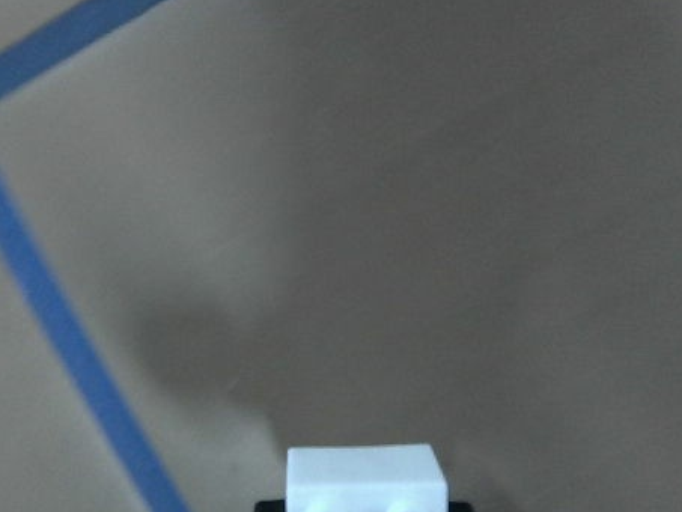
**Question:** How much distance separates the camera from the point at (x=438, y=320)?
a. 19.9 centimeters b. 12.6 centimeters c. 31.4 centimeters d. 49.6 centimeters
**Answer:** a

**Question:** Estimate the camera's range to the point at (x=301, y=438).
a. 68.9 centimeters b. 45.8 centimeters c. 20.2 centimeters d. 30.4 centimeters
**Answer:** c

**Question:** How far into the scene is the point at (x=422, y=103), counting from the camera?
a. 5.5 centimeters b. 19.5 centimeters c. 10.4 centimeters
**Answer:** b

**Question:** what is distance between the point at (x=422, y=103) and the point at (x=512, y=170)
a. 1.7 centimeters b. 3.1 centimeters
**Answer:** b

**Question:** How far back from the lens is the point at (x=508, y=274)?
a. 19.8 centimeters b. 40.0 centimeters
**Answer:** a

